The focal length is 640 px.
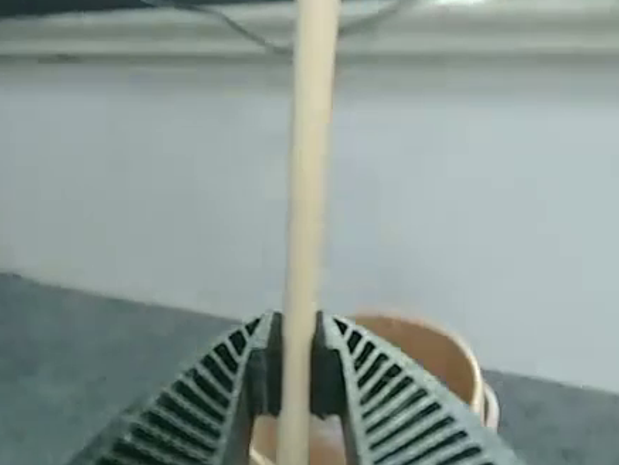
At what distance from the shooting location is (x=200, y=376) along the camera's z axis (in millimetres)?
110

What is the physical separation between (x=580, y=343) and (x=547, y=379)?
4.2 centimetres

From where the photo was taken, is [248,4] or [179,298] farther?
[179,298]

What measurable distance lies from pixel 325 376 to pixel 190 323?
0.523 meters

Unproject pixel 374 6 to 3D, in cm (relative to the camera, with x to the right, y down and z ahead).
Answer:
(4.1, -14.4, 39.9)

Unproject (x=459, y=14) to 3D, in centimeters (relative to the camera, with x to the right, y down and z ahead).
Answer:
(8.9, -12.9, 36.9)

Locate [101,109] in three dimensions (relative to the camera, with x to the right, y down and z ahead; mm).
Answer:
(-185, -110, 580)

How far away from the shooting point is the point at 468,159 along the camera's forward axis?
0.430 metres

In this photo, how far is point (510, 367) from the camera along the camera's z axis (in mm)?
482

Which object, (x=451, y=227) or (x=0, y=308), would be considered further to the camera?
(x=0, y=308)

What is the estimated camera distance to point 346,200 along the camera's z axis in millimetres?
497

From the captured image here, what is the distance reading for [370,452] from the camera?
0.091 meters

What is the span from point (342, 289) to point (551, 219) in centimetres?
18.8

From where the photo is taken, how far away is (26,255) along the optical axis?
0.728m

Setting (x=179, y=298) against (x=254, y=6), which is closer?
(x=254, y=6)

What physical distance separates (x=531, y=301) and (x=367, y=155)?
0.520ft

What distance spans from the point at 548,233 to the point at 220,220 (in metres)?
0.283

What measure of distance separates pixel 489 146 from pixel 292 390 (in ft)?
1.077

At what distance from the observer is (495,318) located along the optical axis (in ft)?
1.551

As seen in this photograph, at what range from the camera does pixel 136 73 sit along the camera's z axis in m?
0.539

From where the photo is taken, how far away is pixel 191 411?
100mm
